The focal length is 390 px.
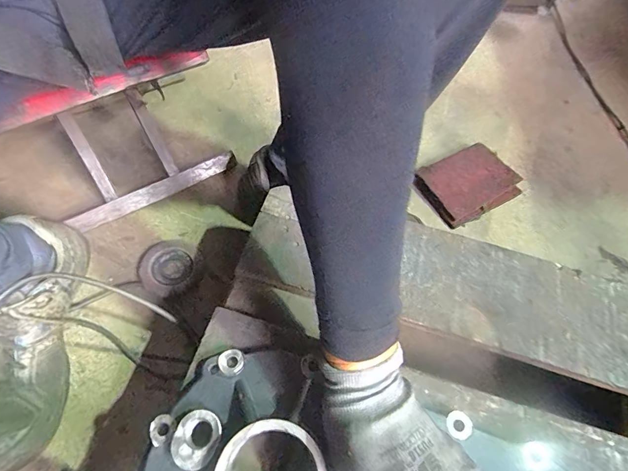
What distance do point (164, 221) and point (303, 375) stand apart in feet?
1.174

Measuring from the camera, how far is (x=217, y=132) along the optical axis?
715 millimetres

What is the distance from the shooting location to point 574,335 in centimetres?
41.1

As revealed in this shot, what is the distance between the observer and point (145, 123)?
585 mm

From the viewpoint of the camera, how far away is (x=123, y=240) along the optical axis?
58.2 centimetres

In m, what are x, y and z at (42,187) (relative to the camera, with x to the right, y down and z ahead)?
(-0.424, -0.076, 0.605)

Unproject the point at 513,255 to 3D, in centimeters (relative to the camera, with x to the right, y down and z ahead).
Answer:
(23.1, 2.3, 45.4)

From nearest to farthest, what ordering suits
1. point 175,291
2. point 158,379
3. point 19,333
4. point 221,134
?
point 19,333
point 158,379
point 175,291
point 221,134

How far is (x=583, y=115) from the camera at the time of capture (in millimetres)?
779

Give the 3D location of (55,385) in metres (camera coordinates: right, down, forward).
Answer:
(-0.303, 0.175, 0.454)

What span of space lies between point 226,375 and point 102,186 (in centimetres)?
37.2

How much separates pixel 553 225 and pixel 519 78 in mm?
445

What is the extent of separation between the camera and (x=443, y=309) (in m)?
0.420

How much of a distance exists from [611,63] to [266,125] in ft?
2.575

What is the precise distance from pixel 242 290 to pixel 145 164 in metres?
0.359

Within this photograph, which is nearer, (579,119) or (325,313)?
(325,313)

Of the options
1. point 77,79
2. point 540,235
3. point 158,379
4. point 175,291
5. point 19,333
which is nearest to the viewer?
point 77,79

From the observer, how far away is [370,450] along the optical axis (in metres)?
0.269

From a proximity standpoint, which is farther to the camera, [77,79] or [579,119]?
[579,119]

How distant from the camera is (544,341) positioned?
408mm

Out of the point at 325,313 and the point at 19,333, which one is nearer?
the point at 325,313

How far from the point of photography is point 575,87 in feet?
2.639

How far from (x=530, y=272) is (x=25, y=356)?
574 millimetres
